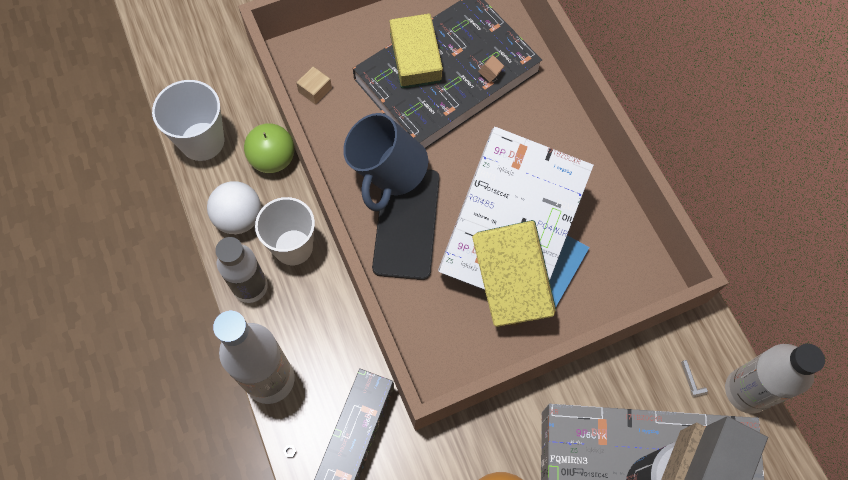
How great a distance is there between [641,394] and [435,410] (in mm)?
263

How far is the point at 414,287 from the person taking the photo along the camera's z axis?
1.017 m

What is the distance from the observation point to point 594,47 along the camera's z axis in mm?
1769

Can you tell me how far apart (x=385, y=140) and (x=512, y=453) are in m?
0.424

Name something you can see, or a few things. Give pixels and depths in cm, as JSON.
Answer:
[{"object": "bottle", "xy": [240, 270], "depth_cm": 92.0}]

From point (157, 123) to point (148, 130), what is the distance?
101.0 centimetres

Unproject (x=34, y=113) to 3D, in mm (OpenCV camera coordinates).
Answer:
(-945, -307, 1966)

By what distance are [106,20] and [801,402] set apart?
5.999 ft

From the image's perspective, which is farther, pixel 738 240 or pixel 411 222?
pixel 738 240

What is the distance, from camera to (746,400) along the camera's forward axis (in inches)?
36.76

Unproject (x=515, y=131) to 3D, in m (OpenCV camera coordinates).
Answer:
(0.125, -0.148, 1.103)

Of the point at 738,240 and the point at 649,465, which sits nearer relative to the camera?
the point at 649,465

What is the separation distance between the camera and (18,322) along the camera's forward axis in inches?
69.71

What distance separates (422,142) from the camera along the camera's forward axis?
3.516 feet

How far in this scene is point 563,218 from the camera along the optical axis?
0.975 meters

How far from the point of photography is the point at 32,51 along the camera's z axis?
2.033 metres

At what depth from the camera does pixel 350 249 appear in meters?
0.958

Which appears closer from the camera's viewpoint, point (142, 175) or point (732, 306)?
point (732, 306)
